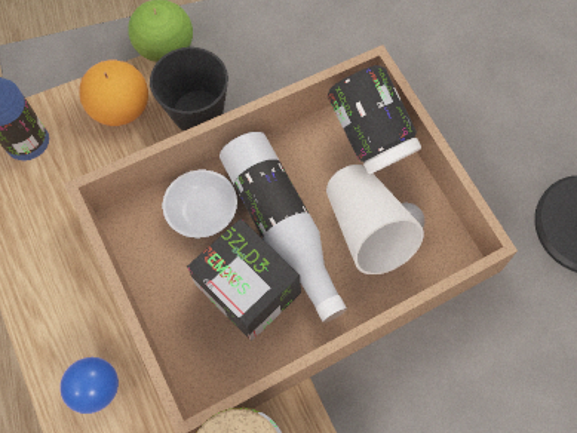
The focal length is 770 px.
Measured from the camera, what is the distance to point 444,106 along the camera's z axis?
0.98 meters

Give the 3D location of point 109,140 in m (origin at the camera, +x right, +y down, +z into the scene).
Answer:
(-0.217, -0.095, 0.968)

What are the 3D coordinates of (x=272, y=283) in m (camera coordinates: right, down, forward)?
(-0.016, 0.070, 0.818)

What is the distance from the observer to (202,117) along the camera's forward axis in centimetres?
91.3

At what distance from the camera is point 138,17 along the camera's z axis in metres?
0.95

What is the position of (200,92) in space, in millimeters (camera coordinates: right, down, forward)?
(-110, -157, 985)

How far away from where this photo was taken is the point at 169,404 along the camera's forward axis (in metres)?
0.78

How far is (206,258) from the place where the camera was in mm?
830

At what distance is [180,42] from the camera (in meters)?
0.96

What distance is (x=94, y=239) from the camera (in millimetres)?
843

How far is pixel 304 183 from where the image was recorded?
939mm

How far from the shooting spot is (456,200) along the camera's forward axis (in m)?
0.90

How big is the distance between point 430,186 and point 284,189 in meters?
0.19
